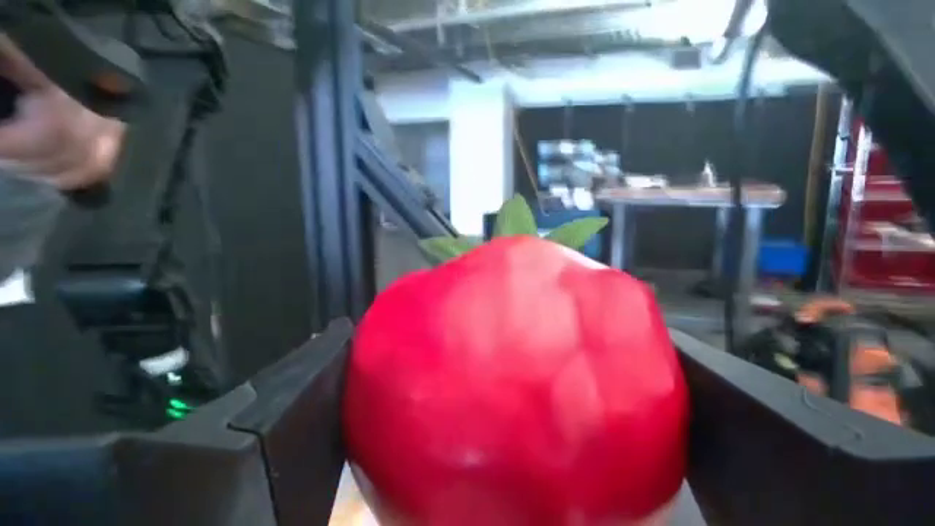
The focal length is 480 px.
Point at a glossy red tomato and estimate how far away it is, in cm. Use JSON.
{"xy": [517, 393], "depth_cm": 7.8}
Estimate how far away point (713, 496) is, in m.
0.089
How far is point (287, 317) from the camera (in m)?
2.238
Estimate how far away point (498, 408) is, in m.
0.078
